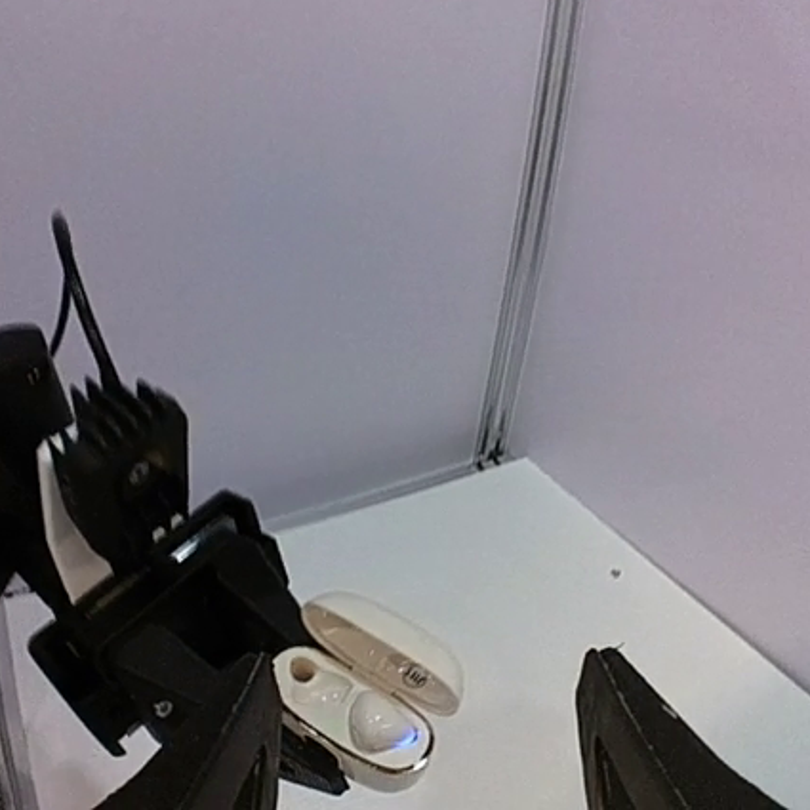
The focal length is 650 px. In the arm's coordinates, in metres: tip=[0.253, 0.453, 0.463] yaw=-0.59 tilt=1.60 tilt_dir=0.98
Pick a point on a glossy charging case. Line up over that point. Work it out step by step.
Glossy charging case: at (376, 652)
Going straight down, the gripper lands: below the picture
Offset right in the picture ≈ -0.010 m
Offset up in the picture ≈ 0.058 m
Picture right, in the arm's axes = (cos(yaw), sin(yaw)) = (cos(-0.59), sin(-0.59)) = (0.831, -0.556)
Picture up, in the arm's axes = (-sin(yaw), cos(yaw)) = (0.556, 0.831)
Move = offset right · picture right + offset up · picture up = -0.010 · (0.831, -0.556) + 0.058 · (0.556, 0.831) = (0.024, 0.054) m
New position = tip + move = (0.253, 0.453) + (0.024, 0.054) = (0.277, 0.507) m
Length of the move = √(0.024² + 0.054²) = 0.059 m
Lined up before moving (within 0.02 m)? 0.059 ≥ 0.02, so no
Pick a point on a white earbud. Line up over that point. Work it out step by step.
White earbud: at (382, 729)
Going straight down, the gripper lands: below the picture
Offset right in the picture ≈ -0.007 m
Offset up in the picture ≈ 0.036 m
Picture right, in the arm's axes = (cos(yaw), sin(yaw)) = (cos(-0.59), sin(-0.59)) = (0.831, -0.556)
Picture up, in the arm's axes = (-sin(yaw), cos(yaw)) = (0.556, 0.831)
Move = offset right · picture right + offset up · picture up = -0.007 · (0.831, -0.556) + 0.036 · (0.556, 0.831) = (0.014, 0.034) m
New position = tip + move = (0.253, 0.453) + (0.014, 0.034) = (0.267, 0.487) m
Length of the move = √(0.014² + 0.034²) = 0.037 m
Lined up before moving (within 0.02 m)? 0.037 ≥ 0.02, so no
